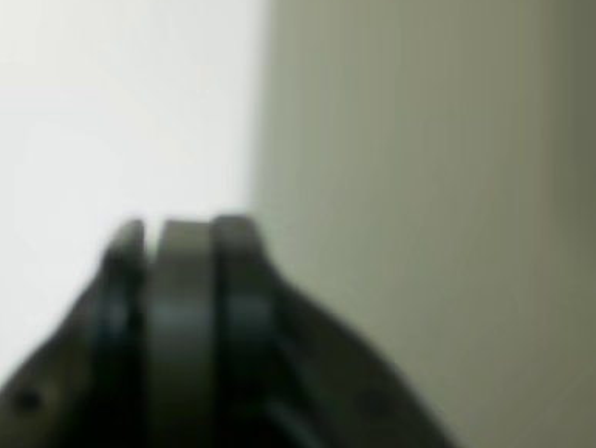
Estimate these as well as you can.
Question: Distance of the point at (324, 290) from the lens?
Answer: Its depth is about 32.9 cm.

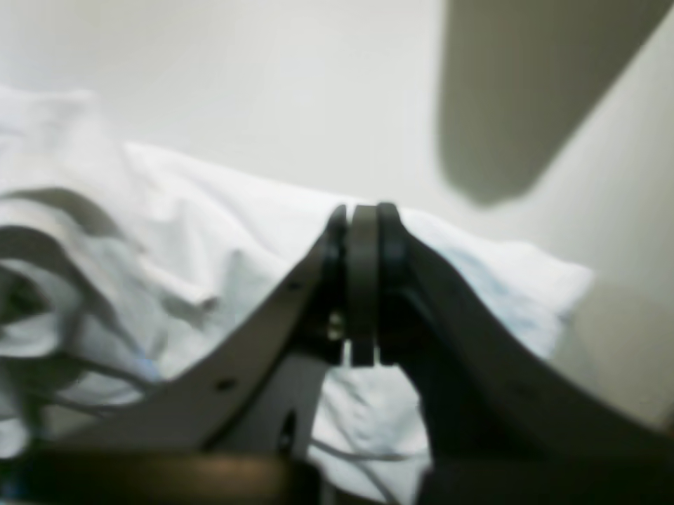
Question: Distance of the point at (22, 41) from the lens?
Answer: Its depth is about 25.8 cm.

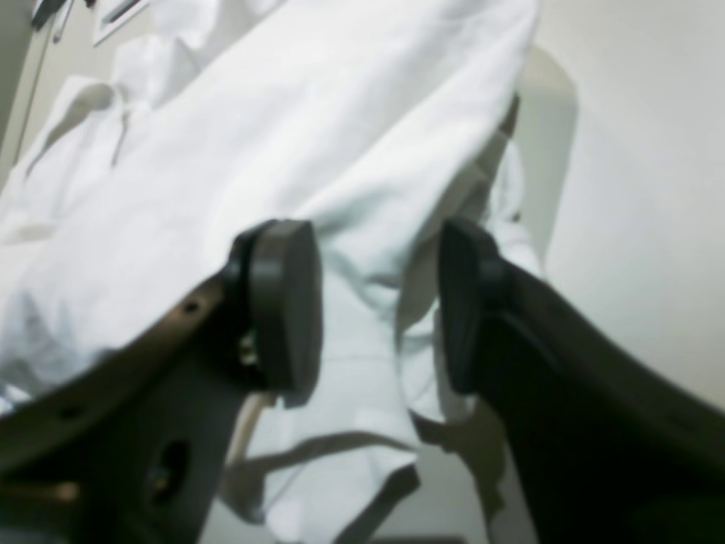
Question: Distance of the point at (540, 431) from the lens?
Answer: Its depth is about 7.2 cm.

